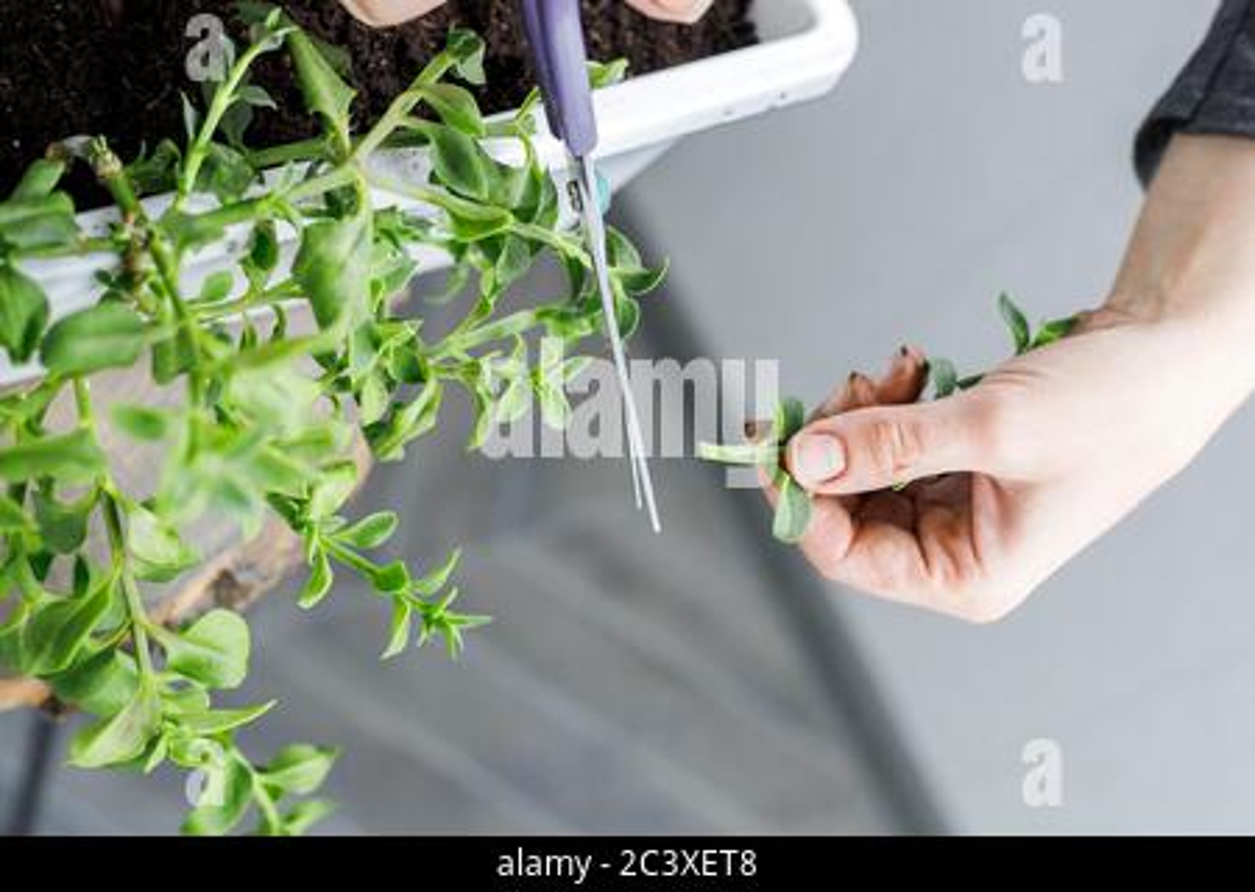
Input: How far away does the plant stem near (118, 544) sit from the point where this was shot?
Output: 26.4 inches
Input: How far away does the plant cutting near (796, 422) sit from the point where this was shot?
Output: 30.9 inches
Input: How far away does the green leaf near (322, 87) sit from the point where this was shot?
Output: 26.9 inches
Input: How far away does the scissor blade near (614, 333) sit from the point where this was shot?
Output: 28.5 inches
